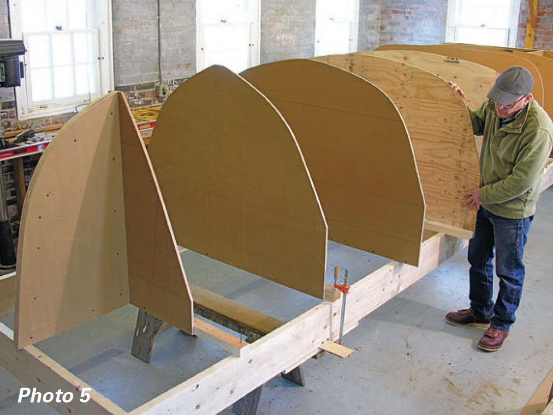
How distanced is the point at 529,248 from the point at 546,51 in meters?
1.78

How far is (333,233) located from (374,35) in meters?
5.54

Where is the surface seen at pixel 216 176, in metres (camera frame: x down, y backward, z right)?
(-0.13, -2.78, -0.26)

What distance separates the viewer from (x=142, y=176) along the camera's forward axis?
2.26 m

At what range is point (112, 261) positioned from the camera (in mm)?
2410

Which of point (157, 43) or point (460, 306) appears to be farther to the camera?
point (157, 43)

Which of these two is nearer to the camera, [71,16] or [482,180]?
[482,180]

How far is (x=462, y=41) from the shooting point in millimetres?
7753

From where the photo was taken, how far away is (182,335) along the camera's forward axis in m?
3.56

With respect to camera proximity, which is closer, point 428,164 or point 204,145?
point 204,145

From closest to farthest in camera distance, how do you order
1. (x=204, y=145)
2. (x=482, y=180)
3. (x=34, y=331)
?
(x=34, y=331) → (x=204, y=145) → (x=482, y=180)

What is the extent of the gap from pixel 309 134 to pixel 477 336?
1.54 metres

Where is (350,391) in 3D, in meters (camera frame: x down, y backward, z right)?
(0.88, -3.11, 0.35)

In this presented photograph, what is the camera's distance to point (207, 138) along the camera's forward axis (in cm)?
276

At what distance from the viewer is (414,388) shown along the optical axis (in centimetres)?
314

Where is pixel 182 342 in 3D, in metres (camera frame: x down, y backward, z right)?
(0.73, -3.49, -0.51)

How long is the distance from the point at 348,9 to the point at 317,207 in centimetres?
574

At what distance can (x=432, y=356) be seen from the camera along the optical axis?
344 cm

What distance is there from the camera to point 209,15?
590cm

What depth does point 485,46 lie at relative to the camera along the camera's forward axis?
5359 millimetres

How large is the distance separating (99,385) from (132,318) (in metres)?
0.66

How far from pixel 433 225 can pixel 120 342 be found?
1.77m

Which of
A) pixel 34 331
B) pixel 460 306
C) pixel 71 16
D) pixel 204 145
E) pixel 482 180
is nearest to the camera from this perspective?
pixel 34 331
